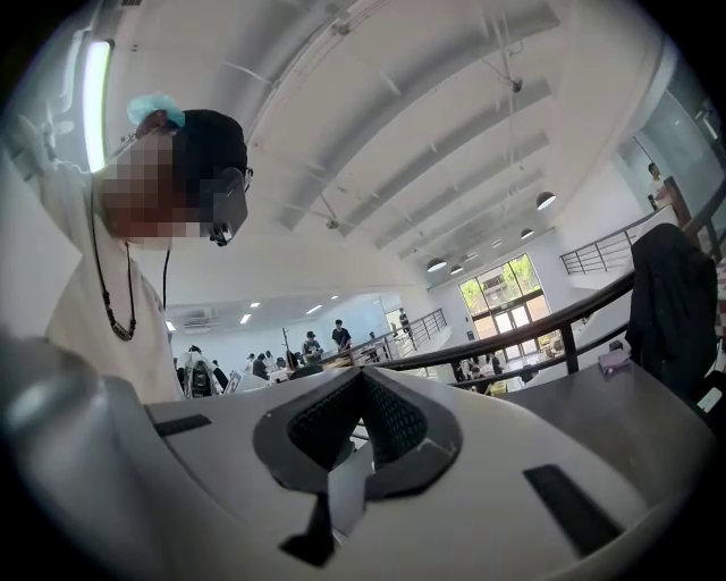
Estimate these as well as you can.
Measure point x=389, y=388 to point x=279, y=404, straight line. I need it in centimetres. 5.7cm
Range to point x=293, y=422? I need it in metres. 0.061m
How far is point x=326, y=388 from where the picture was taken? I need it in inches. 3.3in
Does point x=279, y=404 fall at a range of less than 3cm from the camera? Nope
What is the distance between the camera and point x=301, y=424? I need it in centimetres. 6.3cm
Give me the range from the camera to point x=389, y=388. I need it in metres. 0.084m
